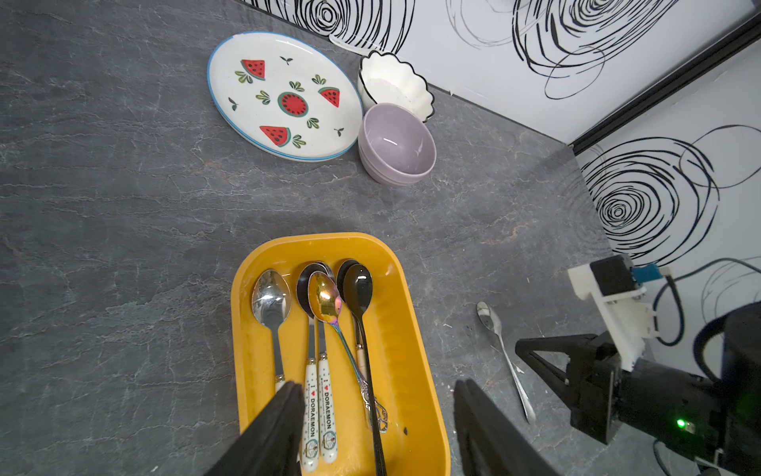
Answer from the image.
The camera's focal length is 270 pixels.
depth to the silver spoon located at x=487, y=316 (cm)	40.4
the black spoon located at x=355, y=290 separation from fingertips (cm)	20.8
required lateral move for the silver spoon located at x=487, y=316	right
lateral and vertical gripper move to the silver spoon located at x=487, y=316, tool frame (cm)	16.7 to the right / 19.0 down
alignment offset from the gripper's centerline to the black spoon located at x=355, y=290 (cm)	2.6 to the left / 9.5 down
